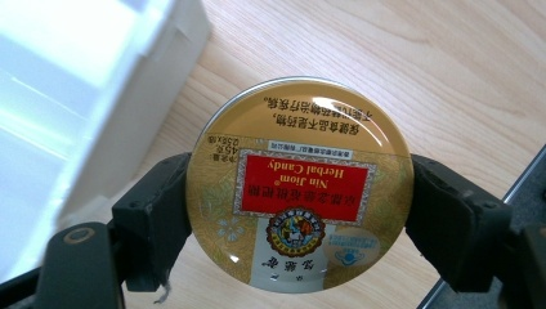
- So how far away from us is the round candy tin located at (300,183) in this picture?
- About 82 mm
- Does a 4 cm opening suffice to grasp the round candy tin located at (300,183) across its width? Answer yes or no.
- No
